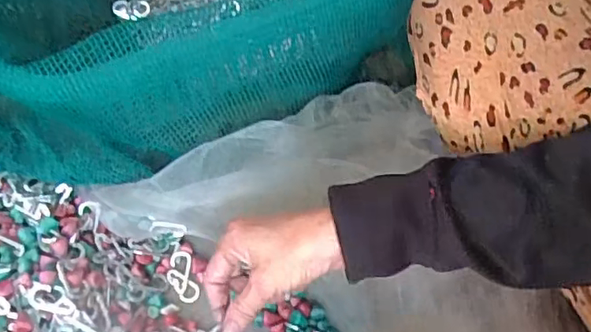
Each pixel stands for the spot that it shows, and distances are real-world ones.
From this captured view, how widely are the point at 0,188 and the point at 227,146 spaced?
226 millimetres

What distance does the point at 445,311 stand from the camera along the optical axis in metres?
0.448

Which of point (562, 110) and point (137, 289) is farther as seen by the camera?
point (137, 289)

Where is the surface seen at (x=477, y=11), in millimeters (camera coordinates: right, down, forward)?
(121, -103, 388)

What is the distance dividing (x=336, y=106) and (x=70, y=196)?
0.834 feet

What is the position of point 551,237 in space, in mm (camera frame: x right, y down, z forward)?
(151, 42, 343)

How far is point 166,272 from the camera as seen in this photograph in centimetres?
52.4

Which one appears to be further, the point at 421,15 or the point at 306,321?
the point at 306,321

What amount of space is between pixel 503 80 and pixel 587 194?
0.099 metres

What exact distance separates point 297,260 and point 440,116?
5.90 inches

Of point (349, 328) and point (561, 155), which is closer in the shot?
point (561, 155)

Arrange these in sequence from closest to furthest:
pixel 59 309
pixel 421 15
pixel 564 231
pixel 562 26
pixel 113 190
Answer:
1. pixel 564 231
2. pixel 562 26
3. pixel 421 15
4. pixel 59 309
5. pixel 113 190

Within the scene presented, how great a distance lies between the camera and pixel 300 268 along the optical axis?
0.383m

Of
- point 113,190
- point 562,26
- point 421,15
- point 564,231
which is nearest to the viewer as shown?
point 564,231

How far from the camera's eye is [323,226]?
1.231ft

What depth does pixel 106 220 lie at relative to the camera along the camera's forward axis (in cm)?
53.4

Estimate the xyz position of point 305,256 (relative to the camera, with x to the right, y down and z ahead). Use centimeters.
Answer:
(0.6, 5.9, 37.9)

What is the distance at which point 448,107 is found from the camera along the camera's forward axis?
1.367ft

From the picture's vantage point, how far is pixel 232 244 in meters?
0.405

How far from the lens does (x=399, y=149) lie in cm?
55.2

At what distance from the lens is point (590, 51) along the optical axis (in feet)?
1.225

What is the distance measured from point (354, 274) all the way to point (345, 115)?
0.605 ft
